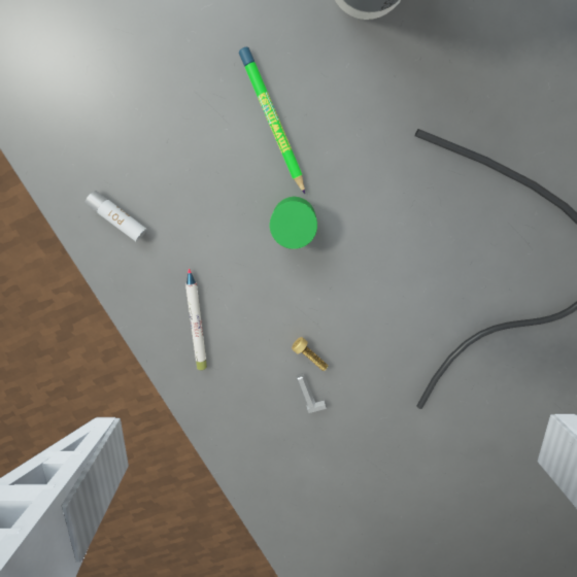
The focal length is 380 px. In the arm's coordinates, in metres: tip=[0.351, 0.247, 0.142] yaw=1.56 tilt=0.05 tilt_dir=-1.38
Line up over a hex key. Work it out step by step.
Hex key: at (308, 395)
Spot straight below the gripper: (311, 237)
Gap right in the picture ≈ 0.001 m
Gap up in the picture ≈ -0.164 m
Picture right, in the arm's axes = (cos(yaw), sin(yaw)) = (cos(1.56), sin(1.56)) = (0.011, 1.000)
Picture up, in the arm's axes = (-sin(yaw), cos(yaw)) = (-1.000, 0.011)
Move = gap right · picture right + gap up · picture up = 0.001 · (0.011, 1.000) + (-0.164) · (-1.000, 0.011) = (0.164, -0.001) m
Target = tip + move = (0.351, 0.247) + (0.164, -0.001) = (0.515, 0.246) m
Distance to move = √(0.164² + (-0.001)²) = 0.164 m
Lined up before moving (within 0.02 m)? 0.164 ≥ 0.02, so no
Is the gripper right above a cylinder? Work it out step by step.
Cylinder: at (294, 223)
Spot straight below the gripper: (311, 237)
Gap right in the picture ≈ -0.014 m
Gap up in the picture ≈ 0.011 m
Picture right, in the arm's axes = (cos(yaw), sin(yaw)) = (cos(1.56), sin(1.56)) = (0.011, 1.000)
Picture up, in the arm's axes = (-sin(yaw), cos(yaw)) = (-1.000, 0.011)
Move = gap right · picture right + gap up · picture up = -0.014 · (0.011, 1.000) + 0.011 · (-1.000, 0.011) = (-0.011, -0.014) m
Target = tip + move = (0.351, 0.247) + (-0.011, -0.014) = (0.340, 0.233) m
Distance to move = √((-0.011)² + (-0.014)²) = 0.018 m
Lined up (within 0.02 m)? 0.018 < 0.02, so yes
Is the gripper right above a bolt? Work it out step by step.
Bolt: at (308, 352)
Spot straight below the gripper: (311, 237)
Gap right in the picture ≈ 0.000 m
Gap up in the picture ≈ -0.115 m
Picture right, in the arm's axes = (cos(yaw), sin(yaw)) = (cos(1.56), sin(1.56)) = (0.011, 1.000)
Picture up, in the arm's axes = (-sin(yaw), cos(yaw)) = (-1.000, 0.011)
Move = gap right · picture right + gap up · picture up = 0.000 · (0.011, 1.000) + (-0.115) · (-1.000, 0.011) = (0.115, -0.001) m
Target = tip + move = (0.351, 0.247) + (0.115, -0.001) = (0.466, 0.246) m
Distance to move = √(0.115² + (-0.001)²) = 0.115 m
Lined up (within 0.02 m)? 0.115 ≥ 0.02, so no
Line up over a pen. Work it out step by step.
Pen: at (271, 115)
Spot straight below the gripper: (311, 237)
Gap right in the picture ≈ -0.033 m
Gap up in the picture ≈ 0.089 m
Picture right, in the arm's axes = (cos(yaw), sin(yaw)) = (cos(1.56), sin(1.56)) = (0.011, 1.000)
Picture up, in the arm's axes = (-sin(yaw), cos(yaw)) = (-1.000, 0.011)
Move = gap right · picture right + gap up · picture up = -0.033 · (0.011, 1.000) + 0.089 · (-1.000, 0.011) = (-0.089, -0.032) m
Target = tip + move = (0.351, 0.247) + (-0.089, -0.032) = (0.262, 0.215) m
Distance to move = √((-0.089)² + (-0.032)²) = 0.095 m
Lined up before moving (within 0.02 m)? 0.095 ≥ 0.02, so no
